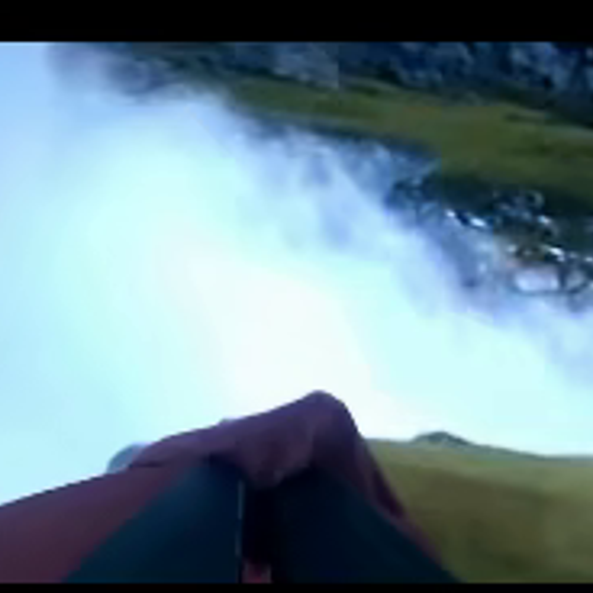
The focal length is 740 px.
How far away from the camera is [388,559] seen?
0.335 feet

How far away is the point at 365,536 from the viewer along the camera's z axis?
10.8cm

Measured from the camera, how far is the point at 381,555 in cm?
10.3

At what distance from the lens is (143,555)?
97 mm

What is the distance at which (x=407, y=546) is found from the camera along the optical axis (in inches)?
4.30
